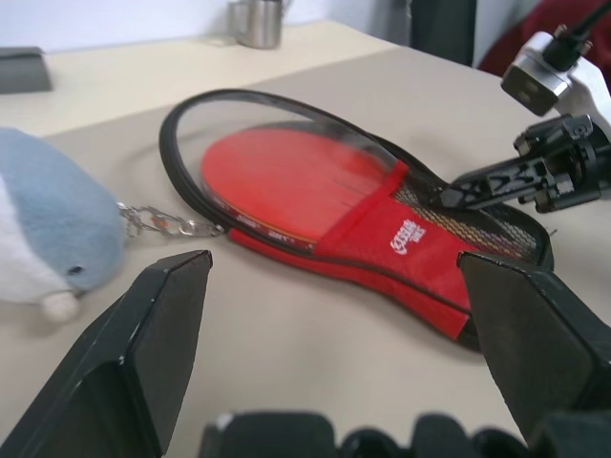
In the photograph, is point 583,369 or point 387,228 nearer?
point 583,369

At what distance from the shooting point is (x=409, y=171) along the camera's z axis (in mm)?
299

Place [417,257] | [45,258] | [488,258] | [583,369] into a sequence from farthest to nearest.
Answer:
[417,257], [45,258], [488,258], [583,369]

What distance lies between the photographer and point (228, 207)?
0.238 metres

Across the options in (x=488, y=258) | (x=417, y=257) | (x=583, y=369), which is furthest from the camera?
(x=417, y=257)

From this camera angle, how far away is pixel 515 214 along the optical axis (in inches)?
10.74

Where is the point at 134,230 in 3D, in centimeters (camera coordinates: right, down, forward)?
(-10.6, -0.2, 23.5)

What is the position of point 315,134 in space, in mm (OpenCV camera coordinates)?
(10, -86, 322)

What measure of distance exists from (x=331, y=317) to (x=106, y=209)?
0.132m

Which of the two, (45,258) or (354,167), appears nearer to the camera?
(45,258)

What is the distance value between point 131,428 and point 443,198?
0.249 m

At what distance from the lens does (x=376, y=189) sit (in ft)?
0.904

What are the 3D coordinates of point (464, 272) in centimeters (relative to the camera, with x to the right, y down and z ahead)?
(4.5, 1.1, 10.3)

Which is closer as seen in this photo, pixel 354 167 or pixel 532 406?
pixel 532 406

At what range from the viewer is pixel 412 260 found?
22.1cm

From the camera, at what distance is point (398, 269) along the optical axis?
8.47 inches

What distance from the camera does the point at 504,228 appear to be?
0.261 m

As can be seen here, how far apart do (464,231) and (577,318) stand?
0.658 feet

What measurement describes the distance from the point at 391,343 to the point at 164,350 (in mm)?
160

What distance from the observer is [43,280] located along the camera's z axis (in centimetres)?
16.7

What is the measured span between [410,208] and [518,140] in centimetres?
9.1

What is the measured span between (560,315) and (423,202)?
21.7cm

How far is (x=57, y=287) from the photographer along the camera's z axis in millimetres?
174
